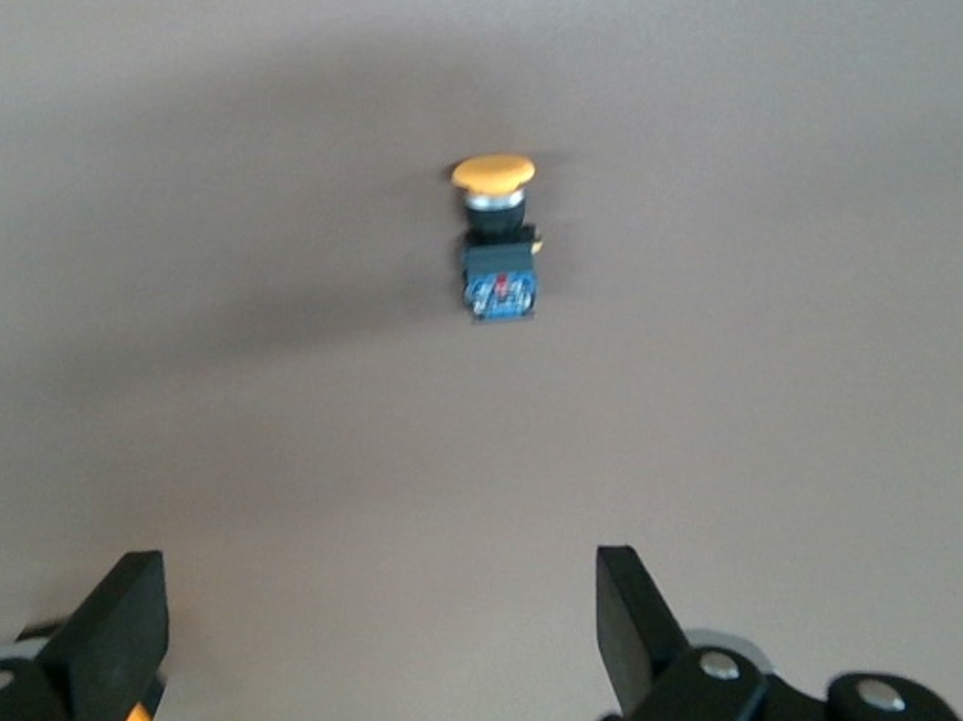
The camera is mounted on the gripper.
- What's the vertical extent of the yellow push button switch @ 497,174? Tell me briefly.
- It's 21 millimeters tall.
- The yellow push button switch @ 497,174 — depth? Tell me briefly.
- 357 millimeters.
